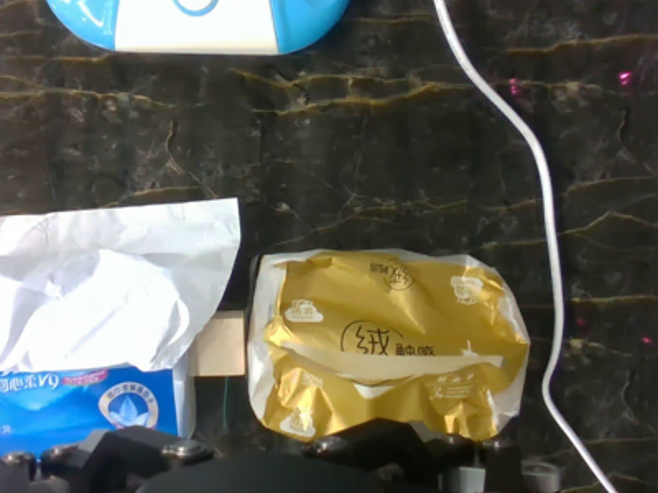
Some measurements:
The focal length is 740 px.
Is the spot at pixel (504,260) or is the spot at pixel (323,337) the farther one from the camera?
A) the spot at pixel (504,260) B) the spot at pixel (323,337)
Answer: A
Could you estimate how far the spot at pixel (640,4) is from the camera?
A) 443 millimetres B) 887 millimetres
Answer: A
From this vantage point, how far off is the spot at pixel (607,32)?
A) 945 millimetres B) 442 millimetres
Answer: B
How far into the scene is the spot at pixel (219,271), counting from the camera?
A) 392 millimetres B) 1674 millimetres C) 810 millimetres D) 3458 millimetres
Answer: A
